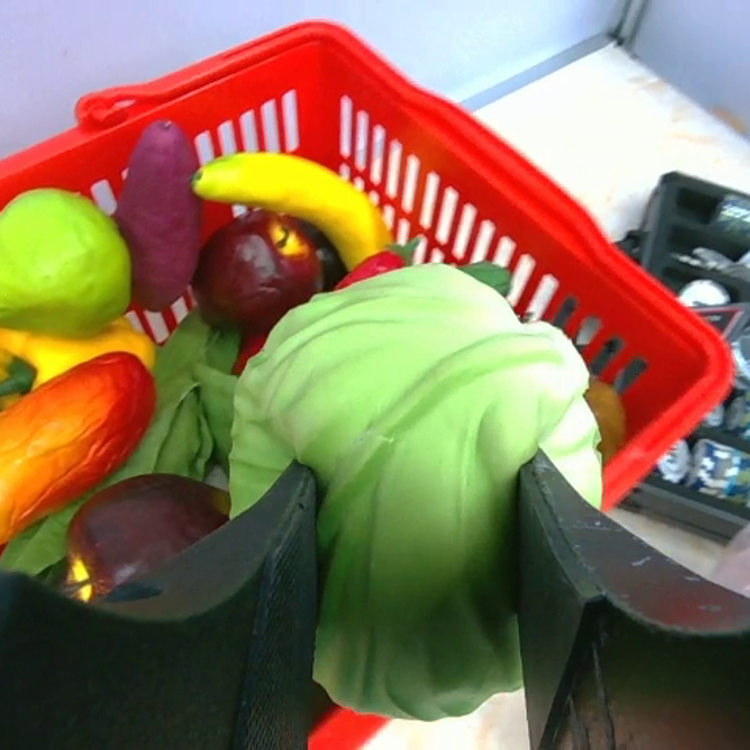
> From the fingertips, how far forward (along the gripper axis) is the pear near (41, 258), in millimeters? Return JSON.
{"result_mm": 158}
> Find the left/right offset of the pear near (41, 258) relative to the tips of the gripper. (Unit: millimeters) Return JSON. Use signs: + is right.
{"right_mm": -177}
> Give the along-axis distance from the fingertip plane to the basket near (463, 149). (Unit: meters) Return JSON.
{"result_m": 0.248}
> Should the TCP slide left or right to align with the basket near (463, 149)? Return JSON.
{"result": "right"}
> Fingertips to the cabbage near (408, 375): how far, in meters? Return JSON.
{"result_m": 0.031}
